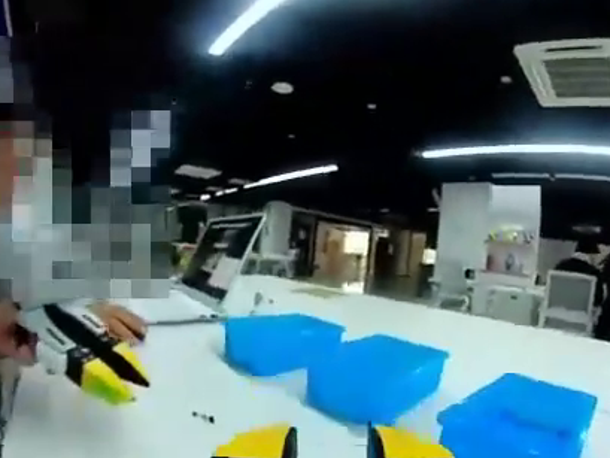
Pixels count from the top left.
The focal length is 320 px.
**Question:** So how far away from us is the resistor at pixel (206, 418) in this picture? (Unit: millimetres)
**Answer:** around 255 mm

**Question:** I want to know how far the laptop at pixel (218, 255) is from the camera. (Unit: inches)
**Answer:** around 31.3 in

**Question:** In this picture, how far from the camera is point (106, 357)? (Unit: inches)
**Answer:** around 9.0 in

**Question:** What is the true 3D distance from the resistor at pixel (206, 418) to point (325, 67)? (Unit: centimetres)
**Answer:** around 300.0 cm

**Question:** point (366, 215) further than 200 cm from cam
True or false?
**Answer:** true

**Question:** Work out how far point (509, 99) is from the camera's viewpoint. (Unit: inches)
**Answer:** around 91.9 in

